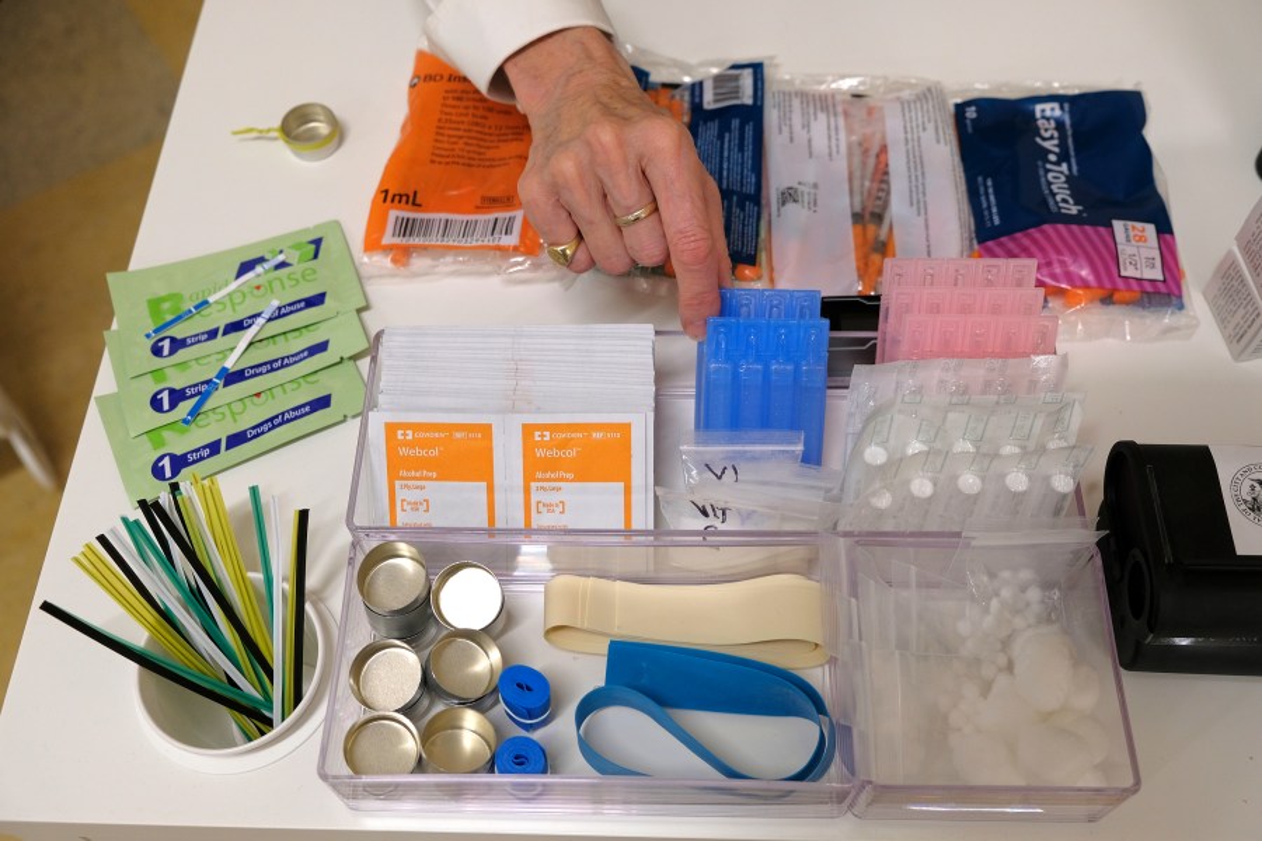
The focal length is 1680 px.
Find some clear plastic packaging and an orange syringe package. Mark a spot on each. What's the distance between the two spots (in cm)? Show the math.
Clear plastic packaging: pixel (858, 178), depth ≈ 79.2 cm
Orange syringe package: pixel (453, 180), depth ≈ 78.9 cm
Offset across the image ≈ 19.1 cm
Depth offset = 79.2 − 78.9 = 0.3 cm
Total distance = √(offset across the image² + depth offset²) = √(19.1² + 0.3²) = 19.1 cm
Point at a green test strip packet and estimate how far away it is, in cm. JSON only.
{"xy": [230, 428], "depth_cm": 73.0}
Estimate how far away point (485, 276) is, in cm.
77.6
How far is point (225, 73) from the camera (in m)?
0.844
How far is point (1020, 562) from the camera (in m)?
0.647
